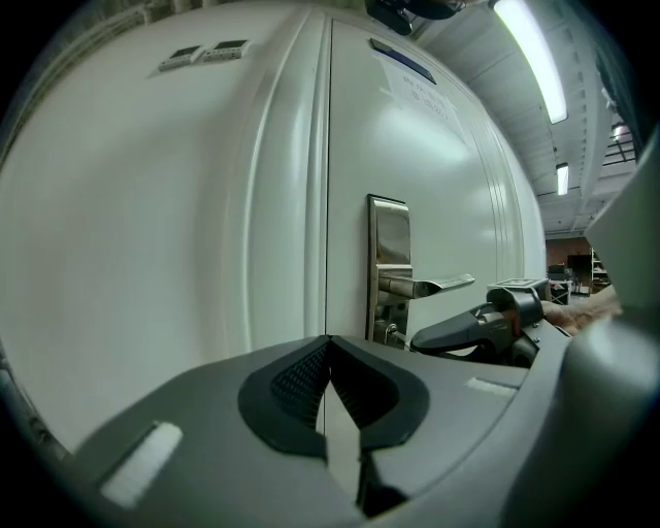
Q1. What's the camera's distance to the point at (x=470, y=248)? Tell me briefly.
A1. Around 29.2 centimetres.

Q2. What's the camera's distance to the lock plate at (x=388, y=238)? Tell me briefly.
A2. Around 20.7 centimetres.

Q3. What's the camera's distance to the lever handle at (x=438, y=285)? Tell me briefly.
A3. Around 15.2 centimetres.

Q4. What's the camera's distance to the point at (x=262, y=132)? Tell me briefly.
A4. Around 14.3 centimetres.

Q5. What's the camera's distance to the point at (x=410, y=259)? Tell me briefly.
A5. Around 23.0 centimetres.

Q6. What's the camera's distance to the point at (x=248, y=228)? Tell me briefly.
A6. Around 14.3 centimetres.

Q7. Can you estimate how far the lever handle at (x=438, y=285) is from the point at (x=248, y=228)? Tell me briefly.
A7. ~21.1 centimetres

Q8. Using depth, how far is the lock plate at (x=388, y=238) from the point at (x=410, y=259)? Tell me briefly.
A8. Roughly 5.9 centimetres in a straight line.

